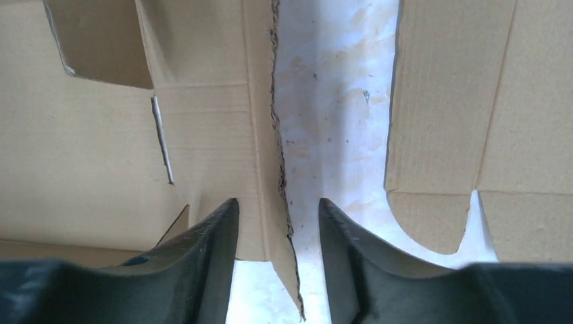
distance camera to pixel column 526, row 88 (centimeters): 14.3
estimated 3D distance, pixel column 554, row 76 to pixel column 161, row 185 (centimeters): 23.3
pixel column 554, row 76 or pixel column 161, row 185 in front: pixel column 554, row 76
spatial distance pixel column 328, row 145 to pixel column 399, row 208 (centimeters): 5.8
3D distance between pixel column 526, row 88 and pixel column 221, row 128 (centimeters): 16.4
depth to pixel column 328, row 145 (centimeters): 17.4
